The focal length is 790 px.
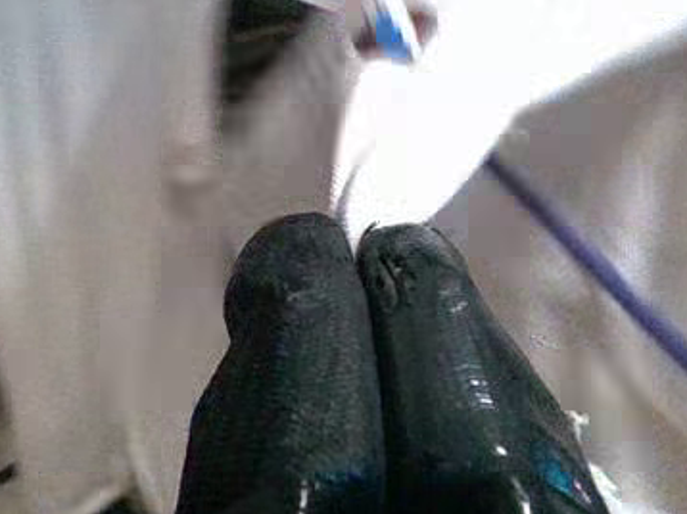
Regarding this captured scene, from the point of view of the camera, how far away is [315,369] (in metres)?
0.067

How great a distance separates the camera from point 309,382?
0.066 m

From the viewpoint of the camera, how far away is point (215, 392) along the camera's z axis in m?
0.071

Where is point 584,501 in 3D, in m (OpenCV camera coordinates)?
(0.019, 0.019, 0.064)

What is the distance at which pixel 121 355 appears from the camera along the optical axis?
2.872ft

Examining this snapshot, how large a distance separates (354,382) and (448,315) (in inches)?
0.47

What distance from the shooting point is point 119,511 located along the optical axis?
3.250 feet

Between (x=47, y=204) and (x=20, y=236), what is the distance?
0.042 m

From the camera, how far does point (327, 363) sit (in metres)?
0.068

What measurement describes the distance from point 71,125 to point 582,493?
27.58 inches

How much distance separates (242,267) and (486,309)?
26 millimetres

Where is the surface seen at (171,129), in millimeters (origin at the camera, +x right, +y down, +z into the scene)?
(-168, -123, 732)

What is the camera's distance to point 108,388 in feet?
2.940

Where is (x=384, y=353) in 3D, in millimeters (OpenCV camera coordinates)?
(4, 9, 72)

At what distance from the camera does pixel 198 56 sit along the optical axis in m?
0.691

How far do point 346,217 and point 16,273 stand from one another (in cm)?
73.1

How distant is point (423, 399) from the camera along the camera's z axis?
66 millimetres

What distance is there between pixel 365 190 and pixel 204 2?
2.022ft
